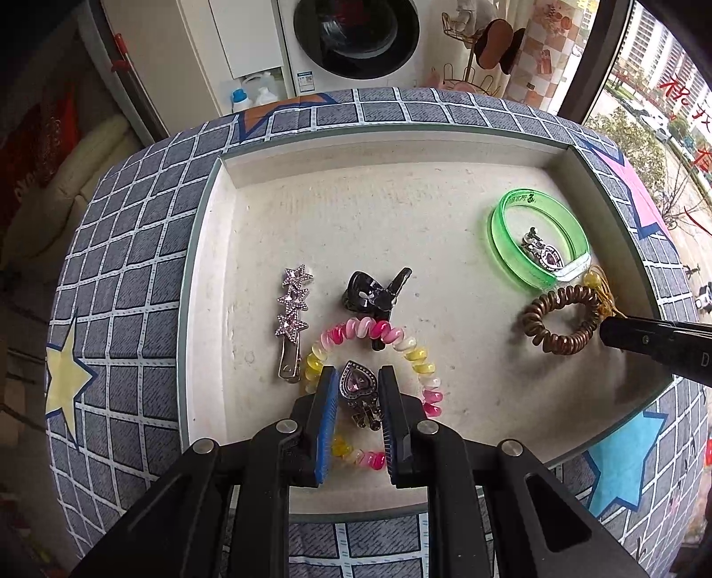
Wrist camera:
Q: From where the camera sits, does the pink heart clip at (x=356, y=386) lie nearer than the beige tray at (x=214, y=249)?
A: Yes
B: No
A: A
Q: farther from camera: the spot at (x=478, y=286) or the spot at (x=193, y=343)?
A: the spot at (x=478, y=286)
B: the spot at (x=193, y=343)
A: A
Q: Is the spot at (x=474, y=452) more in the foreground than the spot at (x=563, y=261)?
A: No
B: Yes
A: B
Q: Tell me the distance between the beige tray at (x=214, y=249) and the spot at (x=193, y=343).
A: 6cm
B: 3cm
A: A
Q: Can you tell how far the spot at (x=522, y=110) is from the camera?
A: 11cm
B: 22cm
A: B
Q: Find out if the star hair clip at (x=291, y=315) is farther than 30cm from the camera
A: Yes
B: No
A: B
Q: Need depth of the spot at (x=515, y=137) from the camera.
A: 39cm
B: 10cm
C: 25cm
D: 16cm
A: D
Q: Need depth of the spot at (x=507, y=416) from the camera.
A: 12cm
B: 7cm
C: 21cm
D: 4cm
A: A
